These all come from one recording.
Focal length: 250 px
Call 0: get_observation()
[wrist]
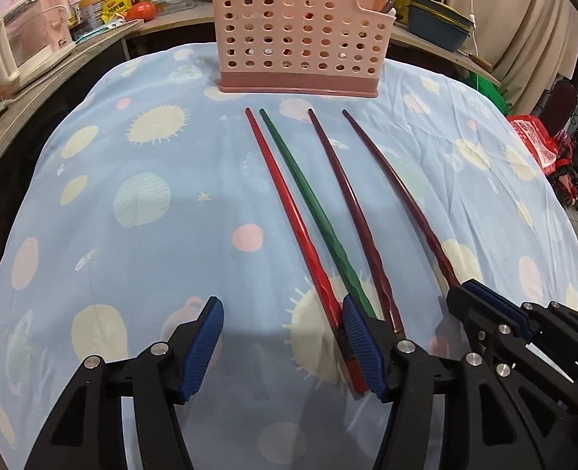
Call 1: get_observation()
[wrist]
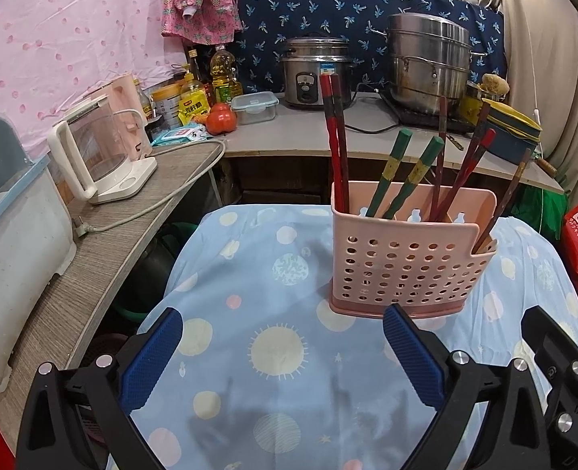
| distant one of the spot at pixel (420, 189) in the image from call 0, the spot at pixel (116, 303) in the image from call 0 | The spot at pixel (420, 189) in the image from call 0. |
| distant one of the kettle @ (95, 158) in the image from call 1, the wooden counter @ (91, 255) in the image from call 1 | The kettle. |
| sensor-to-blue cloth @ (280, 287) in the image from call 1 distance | 322 millimetres. |
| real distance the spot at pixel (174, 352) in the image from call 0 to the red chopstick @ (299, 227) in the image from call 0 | 101 millimetres. |
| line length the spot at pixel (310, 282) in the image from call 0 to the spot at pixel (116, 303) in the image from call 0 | 116 millimetres. |
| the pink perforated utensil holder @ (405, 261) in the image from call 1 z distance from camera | 211 millimetres. |
